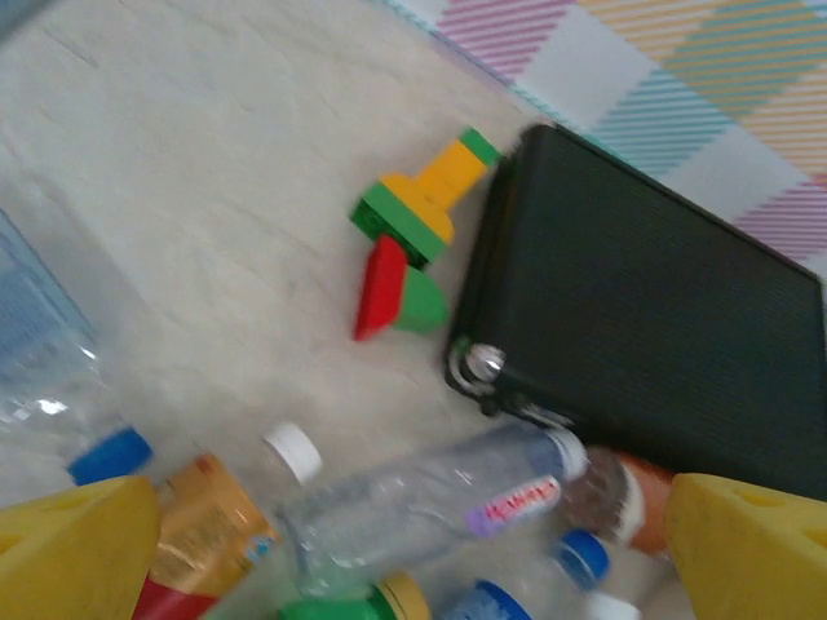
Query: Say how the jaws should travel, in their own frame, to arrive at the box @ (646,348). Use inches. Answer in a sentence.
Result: The TCP reaches the box @ (646,348) after a tool-frame translation of 6.1 in right, 3.6 in down and 8.4 in forward.
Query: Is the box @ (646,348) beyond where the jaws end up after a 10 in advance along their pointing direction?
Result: No.
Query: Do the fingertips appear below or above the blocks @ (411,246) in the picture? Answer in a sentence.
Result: The fingertips appear below the blocks @ (411,246) in the picture.
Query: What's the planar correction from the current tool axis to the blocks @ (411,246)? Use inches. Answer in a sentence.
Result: To line the gripper up with the blocks @ (411,246) in its own frame, it should move 0.1 in right and 1.3 in down.
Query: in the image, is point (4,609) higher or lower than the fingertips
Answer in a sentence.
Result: Point (4,609) is lower in the image.
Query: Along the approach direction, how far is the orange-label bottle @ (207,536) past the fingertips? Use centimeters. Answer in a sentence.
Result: Depth-wise, along the approach, the orange-label bottle @ (207,536) lies in front of the fingers by 8.5 cm.
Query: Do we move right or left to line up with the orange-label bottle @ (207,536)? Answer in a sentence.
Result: The lateral correction needed for the orange-label bottle @ (207,536) is to the left.
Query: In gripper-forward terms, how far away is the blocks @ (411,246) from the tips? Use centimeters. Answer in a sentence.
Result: Ignoring sideways offset, the blocks @ (411,246) is ahead of the fingertips along the approach axis by 24.7 cm.
